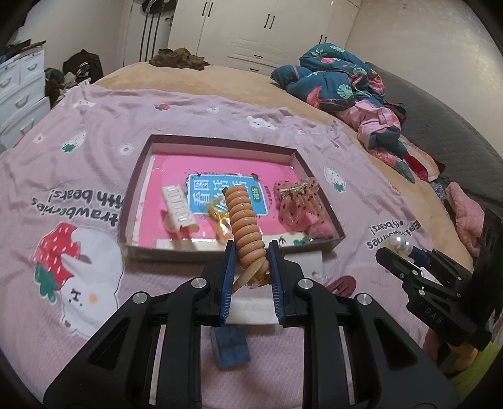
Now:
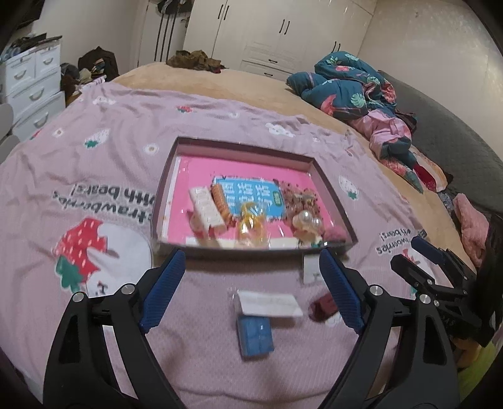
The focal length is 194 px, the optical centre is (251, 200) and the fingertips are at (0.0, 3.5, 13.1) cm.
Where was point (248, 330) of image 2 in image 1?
[220, 339]
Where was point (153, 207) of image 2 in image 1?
[122, 209]
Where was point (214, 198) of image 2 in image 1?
[187, 197]
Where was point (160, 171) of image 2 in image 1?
[131, 172]
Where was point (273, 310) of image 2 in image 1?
[248, 317]
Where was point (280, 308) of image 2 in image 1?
[257, 315]
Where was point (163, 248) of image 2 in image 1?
[132, 251]
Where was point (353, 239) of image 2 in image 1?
[340, 234]
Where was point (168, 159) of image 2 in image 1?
[140, 159]
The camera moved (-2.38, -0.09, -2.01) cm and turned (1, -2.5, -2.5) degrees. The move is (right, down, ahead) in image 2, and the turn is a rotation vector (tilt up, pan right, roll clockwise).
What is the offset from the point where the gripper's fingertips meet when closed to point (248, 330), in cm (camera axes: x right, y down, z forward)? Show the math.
In image 1: (220, 339)
Lens distortion: too large to triangulate
Estimated depth ~ 16.0 cm
Right of the camera ~ -0.3 cm
Down from the camera ~ 12.8 cm
Offset = (right, down, depth) - fingertips = (-0.3, 12.8, 16.0) - (0.0, 3.5, 13.1) = (-0.3, 9.3, 2.9) cm
Is that point where the fingertips would close? no
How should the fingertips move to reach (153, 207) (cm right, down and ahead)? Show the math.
In image 1: (122, 209)
Lens distortion: too large to triangulate
Estimated depth ~ 21.7 cm
Right of the camera ~ -12.0 cm
Down from the camera ~ 0.9 cm
Offset = (right, down, depth) - fingertips = (-12.0, 0.9, 21.7) - (0.0, 3.5, 13.1) = (-12.0, -2.6, 8.6) cm
Is that point where the fingertips would close? no
